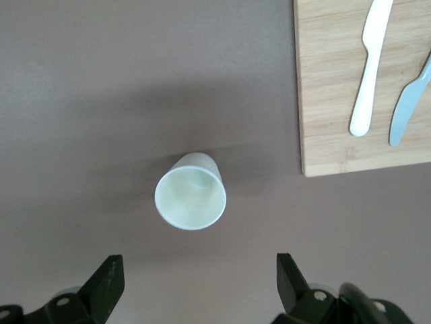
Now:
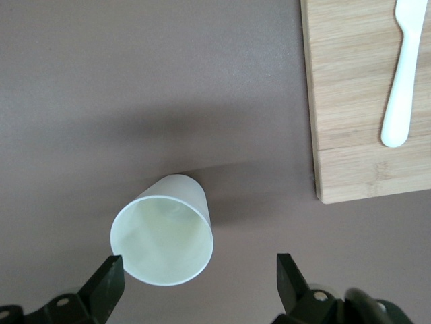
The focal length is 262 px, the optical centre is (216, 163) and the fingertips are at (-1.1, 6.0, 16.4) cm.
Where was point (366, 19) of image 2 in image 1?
[341, 41]
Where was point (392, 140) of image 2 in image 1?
[358, 131]
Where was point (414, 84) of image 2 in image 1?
[375, 90]
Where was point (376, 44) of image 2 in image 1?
[348, 60]
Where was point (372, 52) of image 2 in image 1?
[345, 66]
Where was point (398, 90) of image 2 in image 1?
[363, 94]
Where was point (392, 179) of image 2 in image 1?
[357, 160]
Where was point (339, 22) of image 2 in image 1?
[321, 43]
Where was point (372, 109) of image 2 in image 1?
[344, 107]
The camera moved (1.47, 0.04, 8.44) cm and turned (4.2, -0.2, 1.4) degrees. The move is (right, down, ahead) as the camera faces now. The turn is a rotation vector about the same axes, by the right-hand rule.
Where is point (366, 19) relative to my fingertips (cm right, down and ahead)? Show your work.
Same point in image 1: (341, 41)
Lens distortion: small
With the camera's turn undone = (341, 41) rotated by (-4.2, 0.2, -1.4) degrees = (336, 61)
Parallax in y = 61 − 19 = 42 px
Pixels from centre = 61 − 163 = -102 px
Depth = (focal length × move down − pixels from centre × move ahead) / parallax = (262 × 0.04 − (-102) × 8.44) / 42 = (10.48 − (-860.88)) / 42 = 871.36 / 42 = 20.7 cm
Right of the camera = (x − centre x) × depth / focal length = (366 − 216) × 20.7 / 262 = 11.9 cm
Down from the camera = (y − centre y) × depth / focal length = (19 − 163) × 20.7 / 262 = -11.4 cm
Offset = (right, down, depth) − fingertips = (11.9, -11.4, 20.7) − (-1.1, 6.0, 16.4) = (13.0, -17.4, 4.3) cm
Would closing now pinch that exact spot? no
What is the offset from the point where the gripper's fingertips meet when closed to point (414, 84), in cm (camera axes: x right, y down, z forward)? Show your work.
Same point in image 1: (375, 90)
Lens distortion: small
With the camera's turn undone = (375, 90) rotated by (-4.2, 0.2, -1.4) degrees = (372, 106)
Parallax in x = 372 − 414 = -42 px
Pixels from centre = 372 − 216 = 156 px
Depth = (focal length × move right − pixels from centre × move ahead) / parallax = (262 × 1.47 − 156 × 8.44) / (-42) = (385.14 − 1316.64) / (-42) = -931.5 / (-42) = 22.2 cm
Right of the camera ≈ 17.0 cm
Down from the camera ≈ -6.8 cm
Offset = (right, down, depth) − fingertips = (17.0, -6.8, 22.2) − (-1.1, 6.0, 16.4) = (18.1, -12.8, 5.8) cm
Would closing now pinch that exact spot? no
